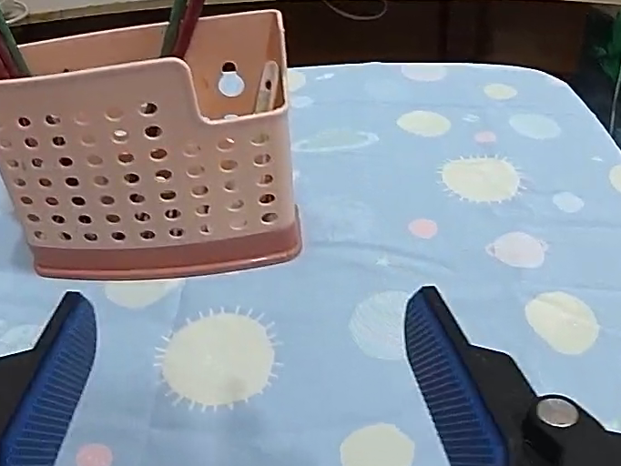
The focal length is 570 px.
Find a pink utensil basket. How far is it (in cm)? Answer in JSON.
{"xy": [127, 158], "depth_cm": 31.8}
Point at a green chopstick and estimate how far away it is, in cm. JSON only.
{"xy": [173, 26], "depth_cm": 33.0}
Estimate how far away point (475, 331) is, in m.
0.29
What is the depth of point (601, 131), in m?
0.45
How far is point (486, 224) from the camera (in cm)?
36.2
